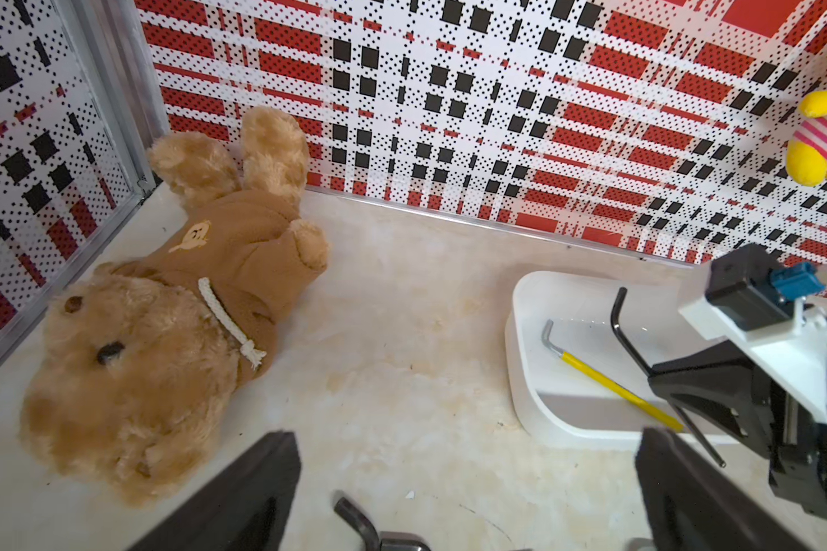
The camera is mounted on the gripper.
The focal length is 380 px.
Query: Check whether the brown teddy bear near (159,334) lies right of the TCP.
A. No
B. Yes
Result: A. No
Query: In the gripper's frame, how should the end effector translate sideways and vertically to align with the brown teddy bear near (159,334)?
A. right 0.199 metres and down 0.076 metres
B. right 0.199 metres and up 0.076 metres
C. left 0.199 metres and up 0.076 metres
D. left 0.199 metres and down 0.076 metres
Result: D. left 0.199 metres and down 0.076 metres
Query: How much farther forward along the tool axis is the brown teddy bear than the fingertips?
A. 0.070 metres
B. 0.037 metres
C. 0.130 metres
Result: C. 0.130 metres
